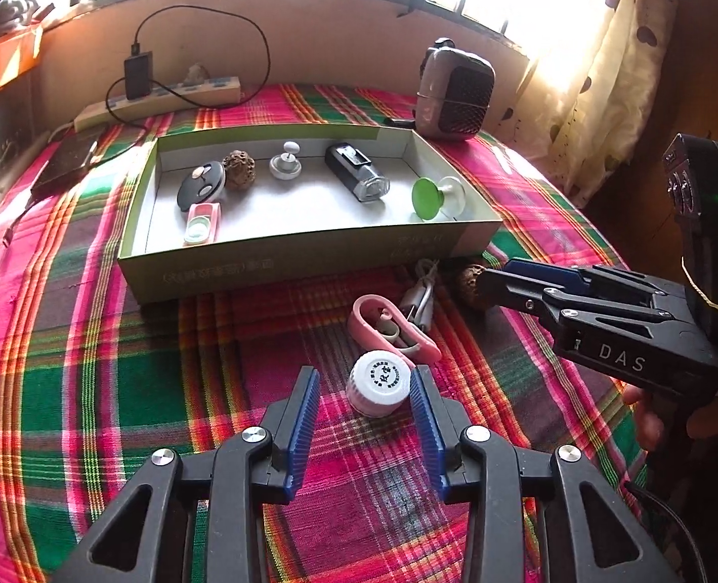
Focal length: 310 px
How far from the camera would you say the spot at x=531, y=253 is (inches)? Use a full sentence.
Relative to the camera, the spot at x=531, y=253 sits at a depth of 9.9in.
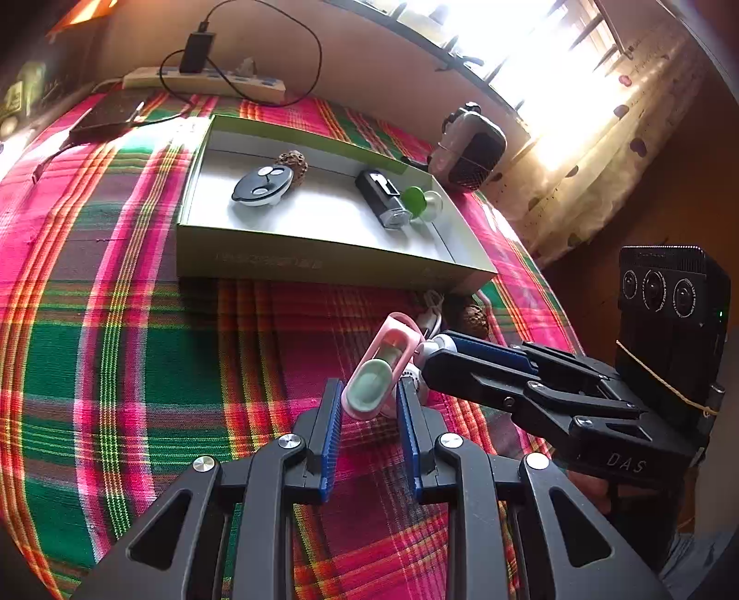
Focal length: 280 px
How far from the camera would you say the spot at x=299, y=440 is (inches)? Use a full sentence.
Relative to the camera, the spot at x=299, y=440 sits at a depth of 3.0in.
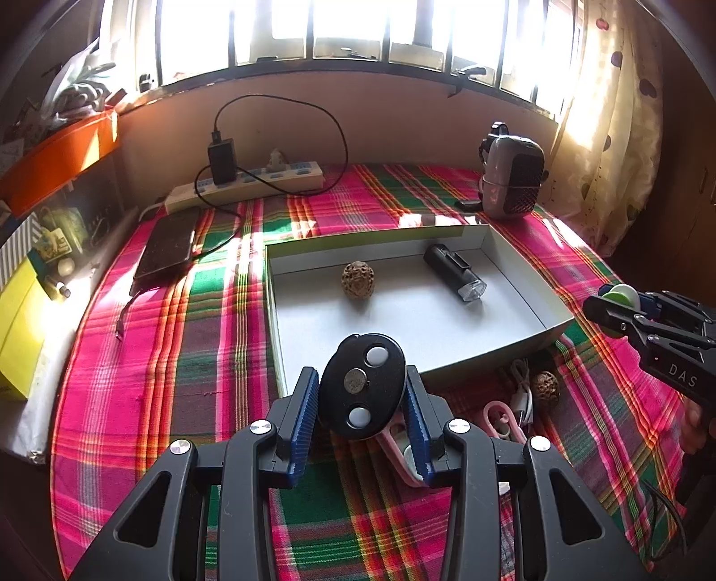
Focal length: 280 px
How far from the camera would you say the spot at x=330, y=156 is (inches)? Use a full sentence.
Relative to the camera, the spot at x=330, y=156 sits at a depth of 18.7in.
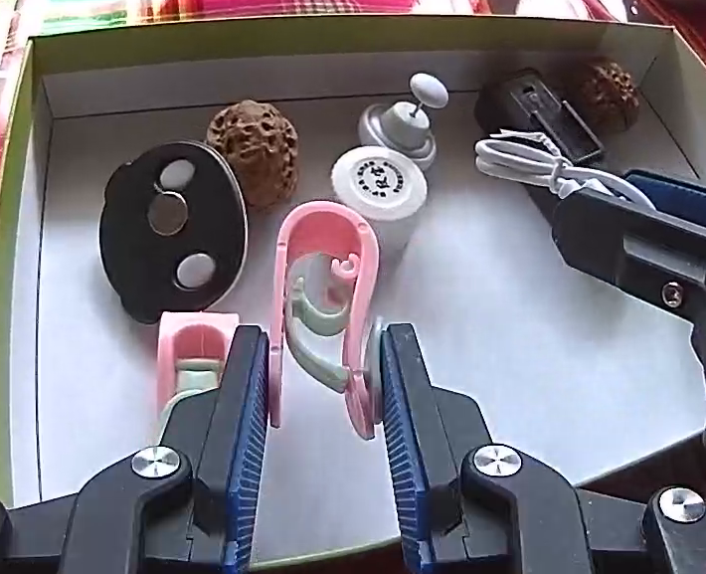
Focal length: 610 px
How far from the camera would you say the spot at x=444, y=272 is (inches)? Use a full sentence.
Relative to the camera, the spot at x=444, y=272 sits at a depth of 6.9in.
